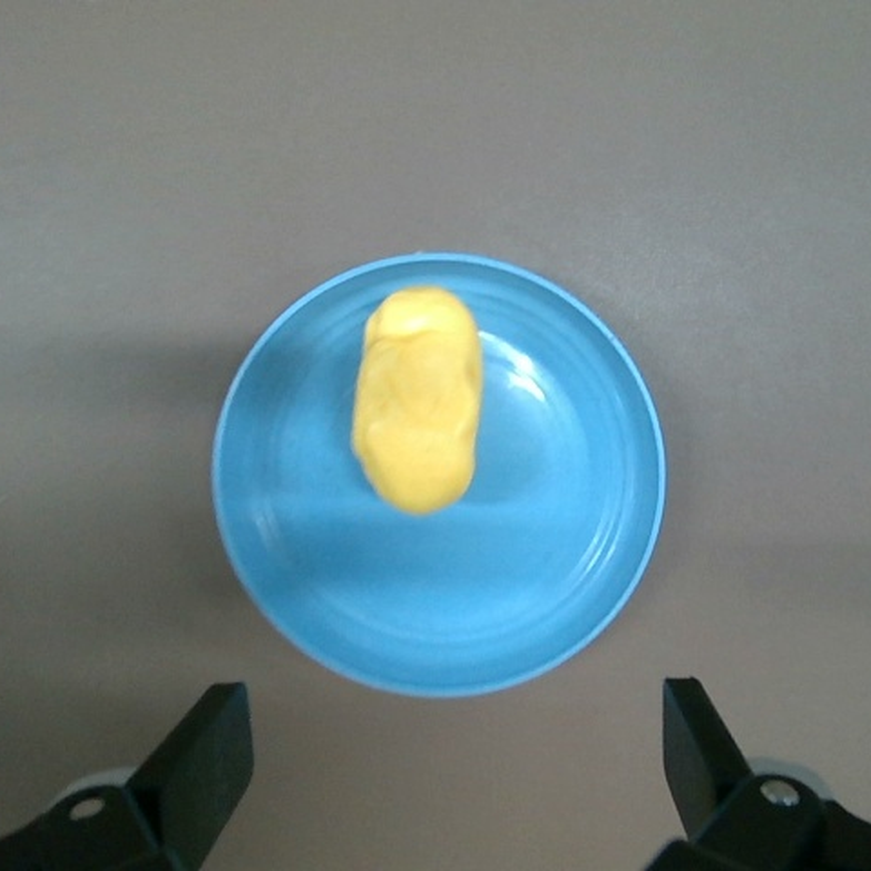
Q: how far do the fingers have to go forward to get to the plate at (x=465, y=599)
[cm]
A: 16.5 centimetres more.
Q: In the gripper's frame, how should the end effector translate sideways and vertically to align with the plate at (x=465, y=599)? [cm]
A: The gripper should go 0.5 centimetres to the left and 3.6 centimetres down.
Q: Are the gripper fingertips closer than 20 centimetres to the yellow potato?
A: yes
